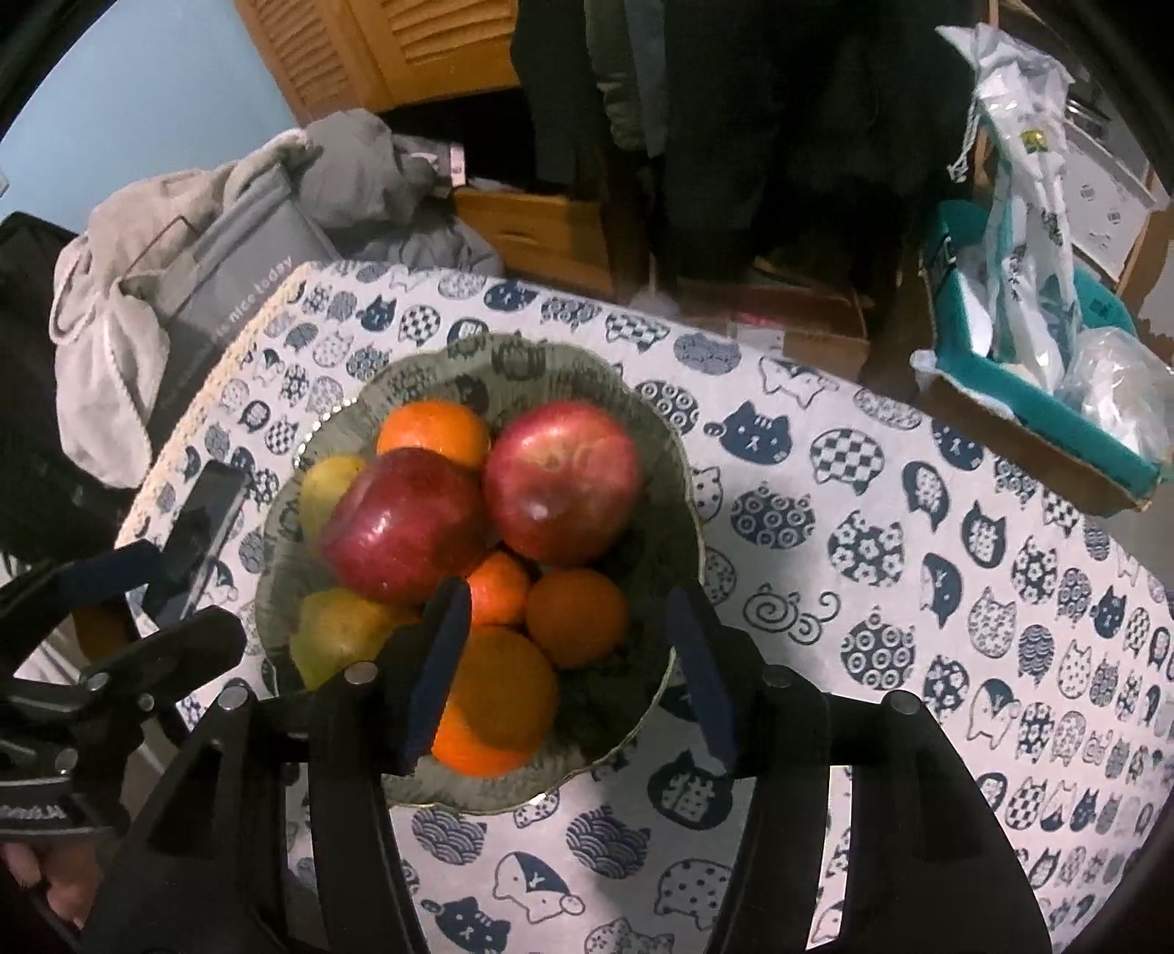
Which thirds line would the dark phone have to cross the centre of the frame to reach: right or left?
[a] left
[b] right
b

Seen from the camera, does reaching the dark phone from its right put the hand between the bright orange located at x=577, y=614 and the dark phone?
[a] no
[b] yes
b

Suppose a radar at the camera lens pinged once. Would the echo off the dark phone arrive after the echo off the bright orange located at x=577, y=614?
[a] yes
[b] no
a

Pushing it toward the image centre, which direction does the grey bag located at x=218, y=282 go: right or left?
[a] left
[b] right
b

